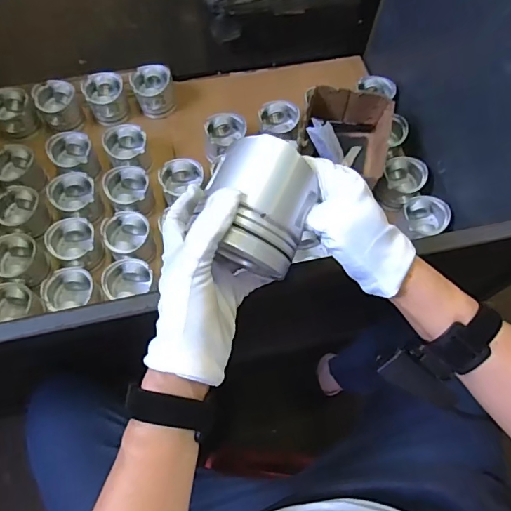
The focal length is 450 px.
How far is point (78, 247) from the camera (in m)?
0.87
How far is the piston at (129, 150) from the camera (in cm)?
101.6
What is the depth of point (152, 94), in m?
1.04
